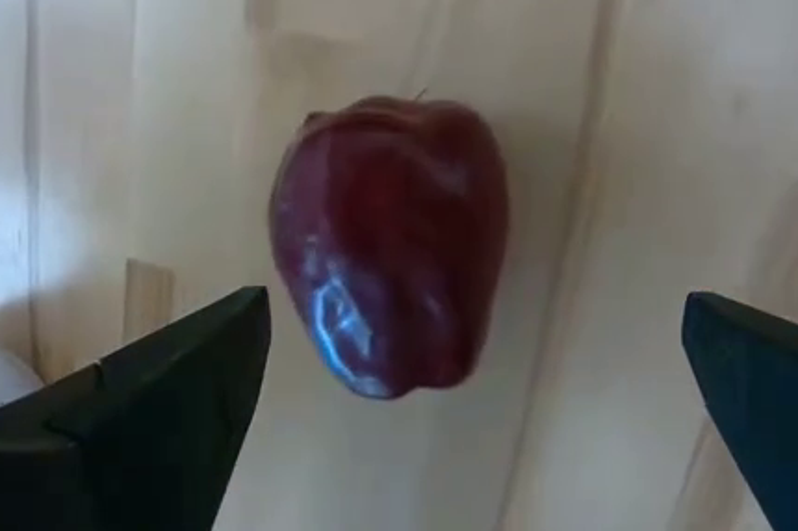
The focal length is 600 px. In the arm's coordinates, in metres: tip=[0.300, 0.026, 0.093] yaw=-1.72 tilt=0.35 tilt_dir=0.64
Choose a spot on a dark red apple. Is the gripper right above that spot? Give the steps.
Dark red apple: at (386, 268)
Going straight down, the gripper lands at: (525, 240)
Gap right in the picture ≈ -0.027 m
Gap up in the picture ≈ 0.001 m
Picture right, in the arm's axes = (cos(yaw), sin(yaw)) = (cos(-1.72), sin(-1.72)) = (-0.149, -0.989)
Picture up, in the arm's axes = (-sin(yaw), cos(yaw)) = (0.989, -0.149)
Move = gap right × picture right + gap up × picture up = -0.027 × (-0.149, -0.989) + 0.001 × (0.989, -0.149) = (0.005, 0.027) m
Goal = tip + move = (0.300, 0.026) + (0.005, 0.027) = (0.305, 0.053) m
Distance to move = √(0.005² + 0.027²) = 0.027 m
Lined up (within 0.02 m)? 0.027 ≥ 0.02, so no
